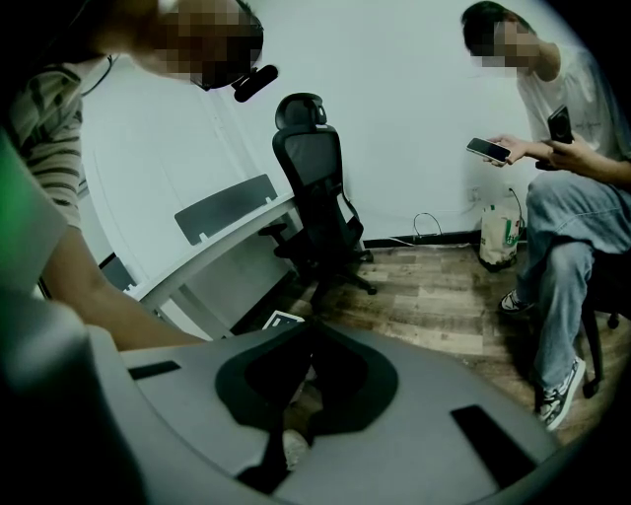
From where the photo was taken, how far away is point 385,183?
0.962 meters

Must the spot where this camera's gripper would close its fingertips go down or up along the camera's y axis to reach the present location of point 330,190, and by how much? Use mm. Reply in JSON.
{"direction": "up", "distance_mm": 355}

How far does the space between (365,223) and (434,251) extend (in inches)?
23.39

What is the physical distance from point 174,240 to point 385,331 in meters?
1.382

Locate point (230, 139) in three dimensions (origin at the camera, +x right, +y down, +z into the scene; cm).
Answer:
(-71.8, -95.9, 102.7)

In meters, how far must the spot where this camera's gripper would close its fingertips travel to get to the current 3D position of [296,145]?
0.660

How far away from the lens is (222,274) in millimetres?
1027

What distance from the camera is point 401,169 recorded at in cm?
84.4

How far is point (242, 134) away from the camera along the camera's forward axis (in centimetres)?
108.2

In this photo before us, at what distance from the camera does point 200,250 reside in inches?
16.00

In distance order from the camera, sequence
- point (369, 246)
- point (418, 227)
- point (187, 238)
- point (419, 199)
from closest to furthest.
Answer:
point (187, 238) < point (419, 199) < point (418, 227) < point (369, 246)

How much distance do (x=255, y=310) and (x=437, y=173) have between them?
170.4 cm

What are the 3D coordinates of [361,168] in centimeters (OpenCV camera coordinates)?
(35.1, -59.7, 98.6)

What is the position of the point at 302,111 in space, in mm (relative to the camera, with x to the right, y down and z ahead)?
(-50, -631, 540)

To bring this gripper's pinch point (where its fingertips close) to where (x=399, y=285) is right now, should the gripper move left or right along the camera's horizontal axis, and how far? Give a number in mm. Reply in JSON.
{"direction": "right", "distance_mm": 558}

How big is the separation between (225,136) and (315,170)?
3.199ft

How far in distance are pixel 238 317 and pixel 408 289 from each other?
4.180 ft

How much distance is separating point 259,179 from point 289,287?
1007mm

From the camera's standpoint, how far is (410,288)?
80.2cm

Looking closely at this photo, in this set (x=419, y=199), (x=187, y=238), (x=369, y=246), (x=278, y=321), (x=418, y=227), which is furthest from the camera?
(x=369, y=246)

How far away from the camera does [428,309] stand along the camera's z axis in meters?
0.639

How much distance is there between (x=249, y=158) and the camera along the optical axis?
1.179m

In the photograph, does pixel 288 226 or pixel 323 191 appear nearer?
pixel 323 191

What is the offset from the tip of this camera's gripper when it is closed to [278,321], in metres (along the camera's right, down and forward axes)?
(-0.055, 0.075, 0.146)

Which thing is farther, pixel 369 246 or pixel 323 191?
pixel 369 246

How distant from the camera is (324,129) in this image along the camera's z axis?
0.599m

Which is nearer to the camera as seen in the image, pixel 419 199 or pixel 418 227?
pixel 419 199
